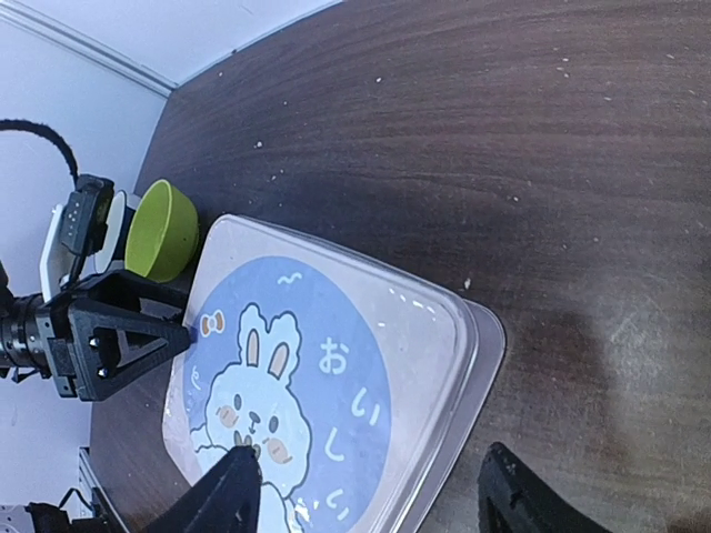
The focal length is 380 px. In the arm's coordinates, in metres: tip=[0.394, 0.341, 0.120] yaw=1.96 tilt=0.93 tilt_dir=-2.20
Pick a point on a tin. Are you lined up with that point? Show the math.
Tin: at (322, 366)
Going straight down, the gripper lands at: (452, 438)
Gap right in the picture ≈ -0.057 m
Gap up in the picture ≈ 0.033 m
Picture right, in the arm's axes = (cos(yaw), sin(yaw)) = (cos(1.96), sin(1.96)) = (-0.379, 0.925)
Picture up, in the arm's axes = (-sin(yaw), cos(yaw)) = (-0.925, -0.379)
Move = gap right · picture right + gap up · picture up = -0.057 · (-0.379, 0.925) + 0.033 · (-0.925, -0.379) = (-0.009, -0.065) m
Target = tip + move = (0.394, 0.341) + (-0.009, -0.065) = (0.385, 0.276) m
Distance to move = √((-0.009)² + (-0.065)²) = 0.066 m
Lined up (within 0.02 m)? 0.066 ≥ 0.02, so no
